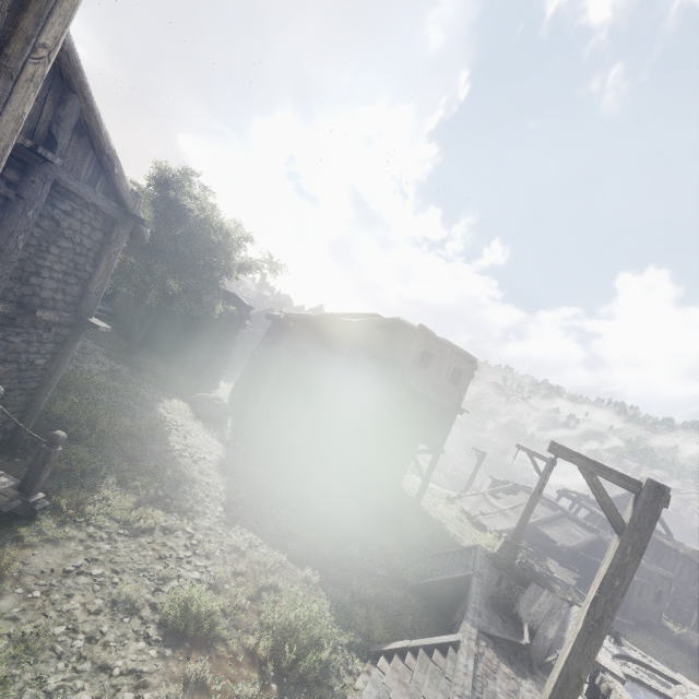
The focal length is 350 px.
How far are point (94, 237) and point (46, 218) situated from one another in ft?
4.18

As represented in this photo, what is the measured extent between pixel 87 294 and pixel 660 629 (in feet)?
117

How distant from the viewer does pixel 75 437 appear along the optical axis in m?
10.0

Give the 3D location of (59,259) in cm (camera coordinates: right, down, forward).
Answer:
(-643, -200, 775)

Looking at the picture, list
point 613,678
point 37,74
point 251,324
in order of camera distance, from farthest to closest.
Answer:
point 251,324, point 613,678, point 37,74

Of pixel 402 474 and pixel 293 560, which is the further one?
pixel 402 474

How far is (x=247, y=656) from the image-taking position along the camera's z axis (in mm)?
6676

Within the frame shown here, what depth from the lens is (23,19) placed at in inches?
149

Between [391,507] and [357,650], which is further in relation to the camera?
[391,507]

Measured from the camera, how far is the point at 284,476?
53.2ft

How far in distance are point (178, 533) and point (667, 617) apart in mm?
36902

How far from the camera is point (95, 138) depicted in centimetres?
723

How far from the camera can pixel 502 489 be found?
1134 inches

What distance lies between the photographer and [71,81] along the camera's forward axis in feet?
20.7

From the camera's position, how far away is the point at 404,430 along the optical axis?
69.9 ft

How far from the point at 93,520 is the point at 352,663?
6.64 metres

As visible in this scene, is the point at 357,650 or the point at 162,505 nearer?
the point at 357,650

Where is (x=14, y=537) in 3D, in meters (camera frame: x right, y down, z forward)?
(-6.38, 3.59, 6.66)

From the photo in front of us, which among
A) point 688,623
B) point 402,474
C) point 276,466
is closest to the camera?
point 276,466

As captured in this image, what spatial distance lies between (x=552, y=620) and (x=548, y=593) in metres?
1.13

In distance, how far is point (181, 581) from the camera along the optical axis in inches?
297

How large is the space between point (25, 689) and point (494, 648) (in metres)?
8.82

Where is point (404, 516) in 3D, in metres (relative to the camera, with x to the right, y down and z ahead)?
(3.04, 9.17, 19.23)
